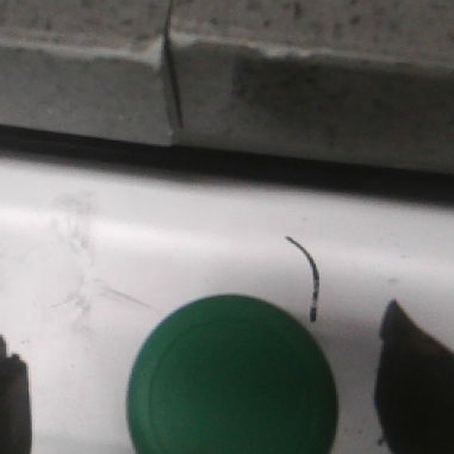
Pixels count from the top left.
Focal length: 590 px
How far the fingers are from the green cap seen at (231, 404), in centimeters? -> I'd put it at 1.3 cm.
